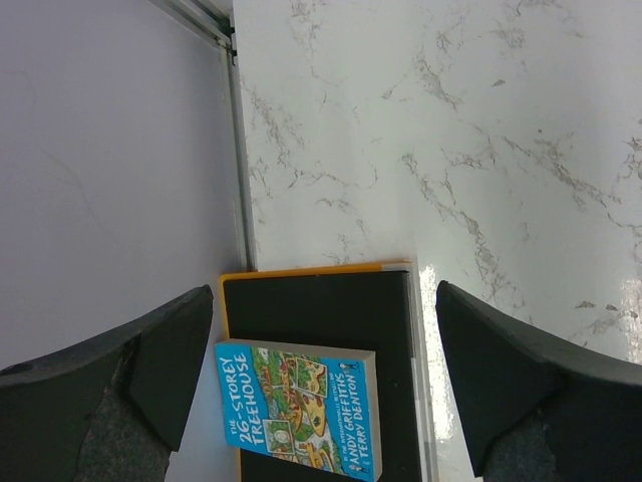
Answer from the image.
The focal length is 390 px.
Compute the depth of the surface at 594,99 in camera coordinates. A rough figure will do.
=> It's roughly 14 in from the lens.
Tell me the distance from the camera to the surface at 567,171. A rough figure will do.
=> Roughly 14 in from the viewpoint.
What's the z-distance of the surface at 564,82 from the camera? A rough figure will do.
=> It's 14 in away.
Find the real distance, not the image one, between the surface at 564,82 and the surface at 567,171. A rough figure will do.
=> ~3 in
